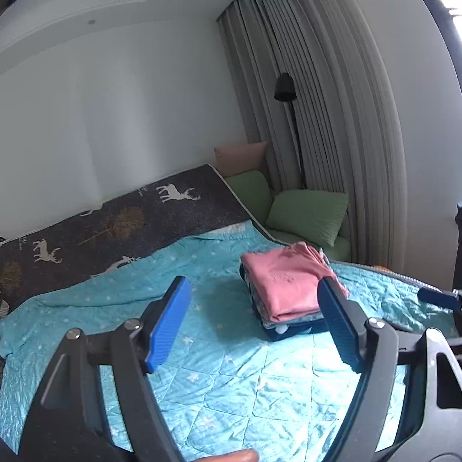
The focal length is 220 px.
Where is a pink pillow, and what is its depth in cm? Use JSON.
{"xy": [241, 156], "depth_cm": 142.3}
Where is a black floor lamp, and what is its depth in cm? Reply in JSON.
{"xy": [285, 89], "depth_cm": 94.7}
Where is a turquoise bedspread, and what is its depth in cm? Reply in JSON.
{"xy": [226, 383], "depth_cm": 34.5}
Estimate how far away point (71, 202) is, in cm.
99.8
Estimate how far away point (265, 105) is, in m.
1.309
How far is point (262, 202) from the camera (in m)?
1.492
